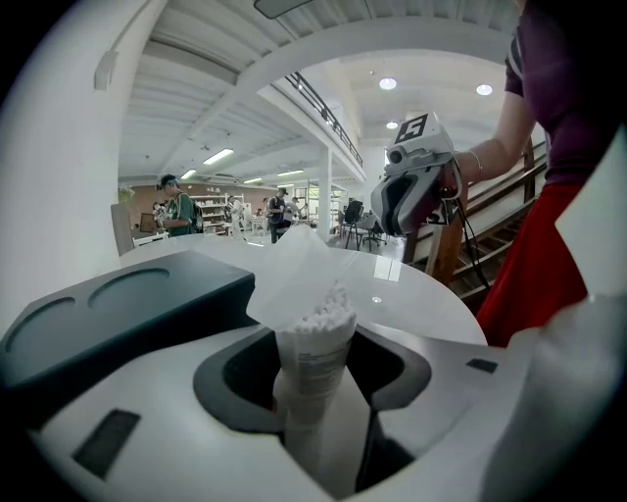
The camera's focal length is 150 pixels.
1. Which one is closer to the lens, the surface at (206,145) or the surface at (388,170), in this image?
the surface at (388,170)
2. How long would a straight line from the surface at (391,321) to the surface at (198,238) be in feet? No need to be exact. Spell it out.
three feet
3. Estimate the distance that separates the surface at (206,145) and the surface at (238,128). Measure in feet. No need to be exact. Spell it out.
three feet
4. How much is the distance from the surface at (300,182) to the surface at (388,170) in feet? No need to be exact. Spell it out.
sixteen feet
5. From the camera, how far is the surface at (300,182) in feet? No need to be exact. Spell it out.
fifteen feet
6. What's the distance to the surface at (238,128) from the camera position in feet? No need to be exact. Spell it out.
eight feet
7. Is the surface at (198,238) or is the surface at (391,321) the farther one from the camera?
the surface at (198,238)
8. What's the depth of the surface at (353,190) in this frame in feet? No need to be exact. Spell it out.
seventeen feet
